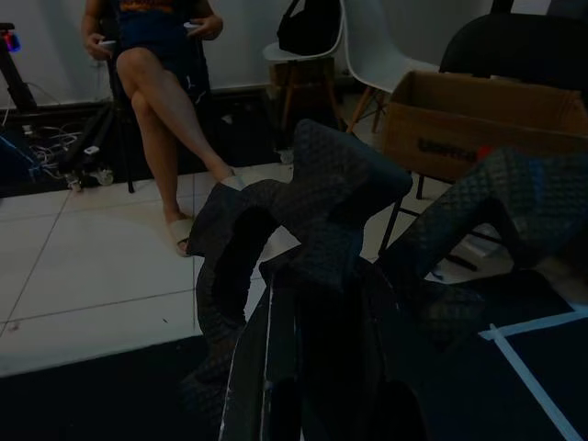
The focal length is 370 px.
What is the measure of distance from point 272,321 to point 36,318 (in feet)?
4.217

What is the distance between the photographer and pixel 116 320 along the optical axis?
3.458 ft

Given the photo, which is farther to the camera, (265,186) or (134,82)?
(134,82)

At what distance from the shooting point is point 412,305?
0.316 feet

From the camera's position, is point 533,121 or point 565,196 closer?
point 565,196

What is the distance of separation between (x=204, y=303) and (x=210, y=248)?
18mm

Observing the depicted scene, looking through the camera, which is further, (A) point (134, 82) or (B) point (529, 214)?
(A) point (134, 82)

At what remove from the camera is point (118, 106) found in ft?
4.498

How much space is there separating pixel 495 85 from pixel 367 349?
3.612ft

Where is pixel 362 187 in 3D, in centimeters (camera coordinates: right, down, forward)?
(1.5, -0.7, 8.5)

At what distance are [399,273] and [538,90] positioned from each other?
42.57 inches

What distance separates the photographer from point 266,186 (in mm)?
108

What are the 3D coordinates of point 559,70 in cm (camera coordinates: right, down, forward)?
(67.9, -37.8, 96.2)

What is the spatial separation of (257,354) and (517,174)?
2.82 inches

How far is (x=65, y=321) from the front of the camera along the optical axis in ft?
3.496

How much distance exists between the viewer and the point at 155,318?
3.441 ft

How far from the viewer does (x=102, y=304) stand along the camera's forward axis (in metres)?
1.103

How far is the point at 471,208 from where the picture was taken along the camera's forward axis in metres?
0.093

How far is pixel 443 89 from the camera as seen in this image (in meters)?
1.037

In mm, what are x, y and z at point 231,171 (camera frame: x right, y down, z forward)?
(-205, -144, 1186)

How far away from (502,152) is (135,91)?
4.136 feet
